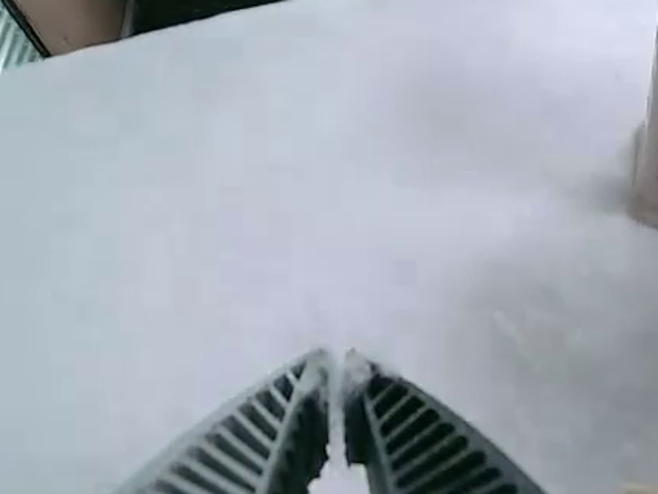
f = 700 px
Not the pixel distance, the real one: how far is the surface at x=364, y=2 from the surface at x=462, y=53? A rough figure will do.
around 3 inches
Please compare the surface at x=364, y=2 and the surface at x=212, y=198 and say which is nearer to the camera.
the surface at x=212, y=198
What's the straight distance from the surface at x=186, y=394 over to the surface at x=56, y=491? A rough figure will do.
around 2 inches
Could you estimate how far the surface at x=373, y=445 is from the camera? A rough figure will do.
around 4 inches
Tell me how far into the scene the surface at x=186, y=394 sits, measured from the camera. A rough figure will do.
around 11 inches
